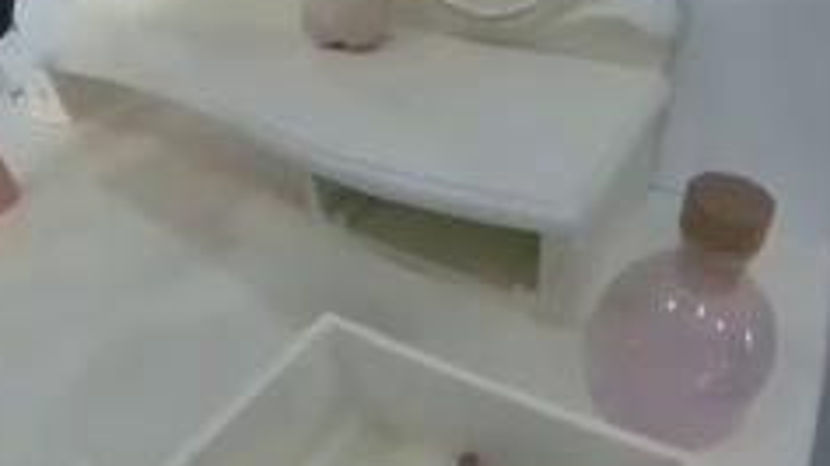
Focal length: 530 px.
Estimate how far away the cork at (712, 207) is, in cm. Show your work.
Real span ≈ 3.0 cm
Endpoints: (683, 193), (765, 233)
Span in the image = sqrt((765 - 683)^2 + (233 - 193)^2) = 91 px
Depth = focal length * real span / span in the image = 530 * 3.0 / 91 = 17.5 cm
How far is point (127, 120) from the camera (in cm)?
46.1
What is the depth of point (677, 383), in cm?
19.3
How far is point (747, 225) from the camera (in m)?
0.157
